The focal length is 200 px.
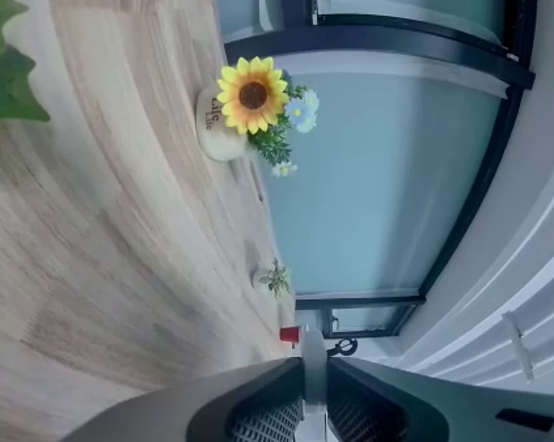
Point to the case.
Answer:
(311, 348)

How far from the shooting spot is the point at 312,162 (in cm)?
87.8

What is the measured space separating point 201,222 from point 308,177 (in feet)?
2.302

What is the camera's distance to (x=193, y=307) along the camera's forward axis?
0.255 meters

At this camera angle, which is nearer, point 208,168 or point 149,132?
point 149,132

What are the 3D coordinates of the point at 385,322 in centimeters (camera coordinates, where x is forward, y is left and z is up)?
(171.3, -114.5, -106.9)

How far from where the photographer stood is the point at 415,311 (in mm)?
1396

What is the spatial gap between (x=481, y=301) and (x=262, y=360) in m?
1.385

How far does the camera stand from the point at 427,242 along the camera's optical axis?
39.87 inches

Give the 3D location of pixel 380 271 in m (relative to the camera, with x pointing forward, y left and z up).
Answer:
(1.236, -0.726, -0.343)

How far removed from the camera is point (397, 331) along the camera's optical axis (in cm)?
170.0

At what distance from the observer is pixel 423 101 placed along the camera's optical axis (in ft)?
2.014

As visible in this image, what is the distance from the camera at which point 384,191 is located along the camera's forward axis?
2.913ft

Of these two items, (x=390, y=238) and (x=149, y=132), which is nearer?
(x=149, y=132)

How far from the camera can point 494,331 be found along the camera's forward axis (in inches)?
23.96

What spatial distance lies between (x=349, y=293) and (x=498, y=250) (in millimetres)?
1094

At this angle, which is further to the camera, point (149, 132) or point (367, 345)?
point (367, 345)

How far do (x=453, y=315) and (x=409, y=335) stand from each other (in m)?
0.705
